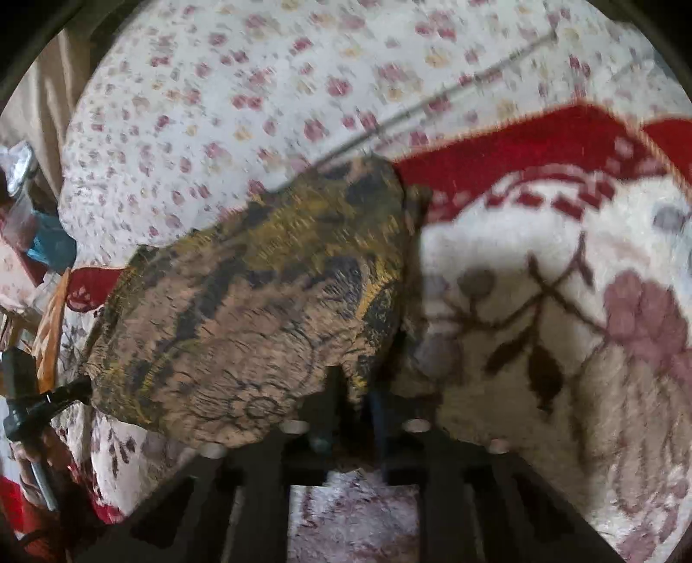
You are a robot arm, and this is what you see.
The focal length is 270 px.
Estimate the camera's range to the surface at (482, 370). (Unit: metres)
0.115 metres
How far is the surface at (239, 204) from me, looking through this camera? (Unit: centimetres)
34.6 centimetres
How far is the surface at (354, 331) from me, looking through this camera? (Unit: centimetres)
12.7 centimetres
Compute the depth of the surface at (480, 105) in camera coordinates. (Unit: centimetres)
20.7 centimetres
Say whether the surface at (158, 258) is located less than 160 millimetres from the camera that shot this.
nope
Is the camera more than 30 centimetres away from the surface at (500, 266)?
nope
